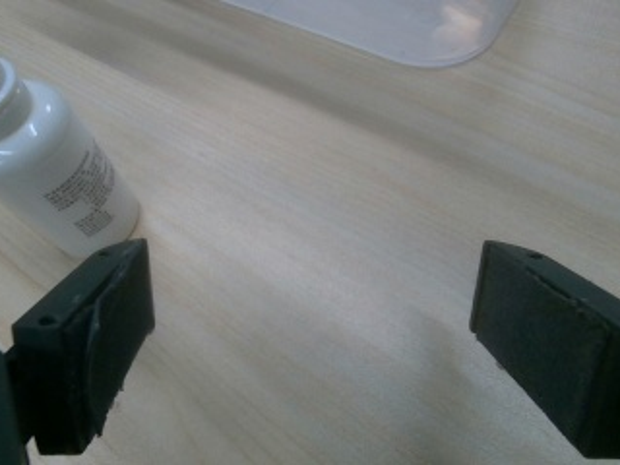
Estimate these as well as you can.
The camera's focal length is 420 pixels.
What's the front-to-back distance from the bottle at <26, 146> to the spot at pixel <516, 398>, relative to the camera?
1: 2.1 centimeters 2: 3.2 centimeters
Answer: 1
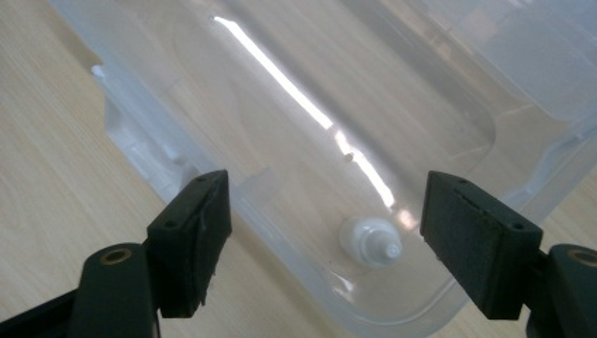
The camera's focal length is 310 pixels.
What's the front-to-back distance from the small white bottle at <369, 241> to the spot at pixel <137, 216>, relative to the camera?
1: 3.6 centimeters 2: 2.1 centimeters
Answer: 1
